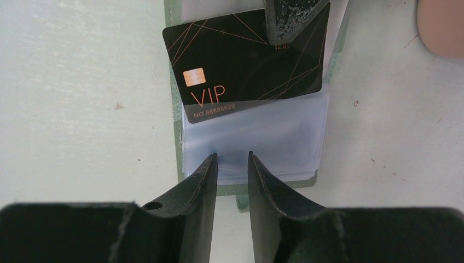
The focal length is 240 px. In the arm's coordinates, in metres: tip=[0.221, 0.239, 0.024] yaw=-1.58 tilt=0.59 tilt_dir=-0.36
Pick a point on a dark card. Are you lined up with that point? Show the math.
Dark card: at (237, 72)
Going straight down, the gripper lands at: (230, 155)
Offset right in the picture ~ 0.003 m
Offset up in the picture ~ 0.053 m
Picture right, in the arm's axes = (cos(yaw), sin(yaw)) = (cos(-1.58), sin(-1.58)) = (-0.009, -1.000)
Picture up, in the arm's axes = (-sin(yaw), cos(yaw)) = (1.000, -0.009)
Move = offset right * picture right + offset up * picture up = 0.003 * (-0.009, -1.000) + 0.053 * (1.000, -0.009) = (0.053, -0.003) m
Goal = tip + move = (0.221, 0.239) + (0.053, -0.003) = (0.274, 0.236) m
Distance to move = sqrt(0.053**2 + (-0.003)**2) = 0.053 m
Lined up (within 0.02 m)? 0.053 >= 0.02, so no
